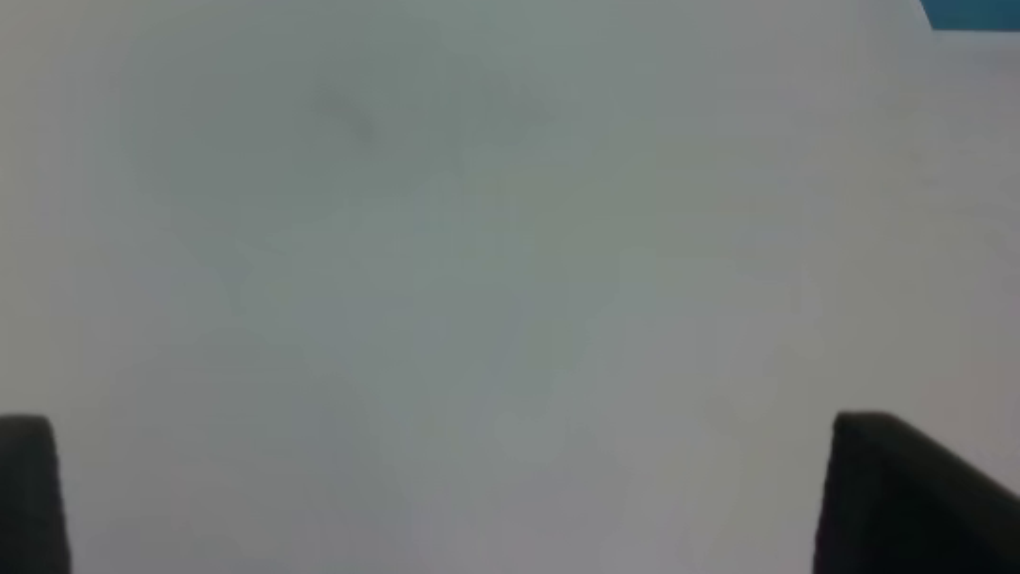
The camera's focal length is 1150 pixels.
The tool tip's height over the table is 20.8 cm.
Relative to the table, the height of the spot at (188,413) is 0.0 cm.
